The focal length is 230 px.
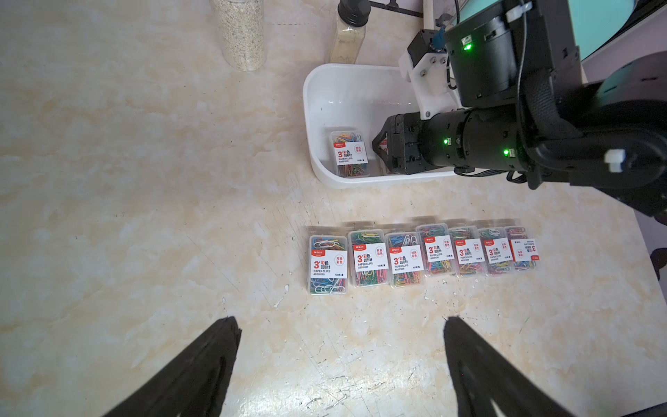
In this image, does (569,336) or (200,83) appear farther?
(569,336)

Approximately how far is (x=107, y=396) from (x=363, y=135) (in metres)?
0.419

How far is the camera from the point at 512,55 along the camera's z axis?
163mm

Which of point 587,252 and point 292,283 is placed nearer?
point 292,283

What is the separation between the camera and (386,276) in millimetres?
308

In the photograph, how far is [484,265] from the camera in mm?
342

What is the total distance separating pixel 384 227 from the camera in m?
0.349

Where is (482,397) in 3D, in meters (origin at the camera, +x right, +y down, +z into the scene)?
(0.047, 0.059, 0.074)

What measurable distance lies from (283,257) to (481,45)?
0.283 metres

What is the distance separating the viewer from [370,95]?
1.253 feet

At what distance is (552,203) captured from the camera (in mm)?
432

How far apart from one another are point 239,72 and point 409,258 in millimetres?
357

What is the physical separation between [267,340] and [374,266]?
0.155 m

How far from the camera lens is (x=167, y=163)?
0.300m

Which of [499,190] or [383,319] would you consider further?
[499,190]

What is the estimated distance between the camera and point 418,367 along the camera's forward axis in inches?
12.25

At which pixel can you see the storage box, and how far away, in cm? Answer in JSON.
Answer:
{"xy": [342, 94], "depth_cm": 36.7}

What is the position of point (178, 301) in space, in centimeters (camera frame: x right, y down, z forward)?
(-18.1, 10.8, 26.8)
